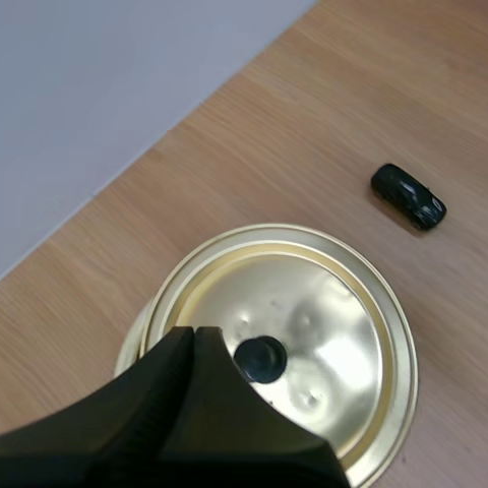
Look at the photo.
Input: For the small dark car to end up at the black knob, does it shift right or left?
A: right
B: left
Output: B
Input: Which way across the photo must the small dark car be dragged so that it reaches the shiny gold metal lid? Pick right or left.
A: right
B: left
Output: B
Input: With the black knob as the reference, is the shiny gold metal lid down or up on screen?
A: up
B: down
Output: A
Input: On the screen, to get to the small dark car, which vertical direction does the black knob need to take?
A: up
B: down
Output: A
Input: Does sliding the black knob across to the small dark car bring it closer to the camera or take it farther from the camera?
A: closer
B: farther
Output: B
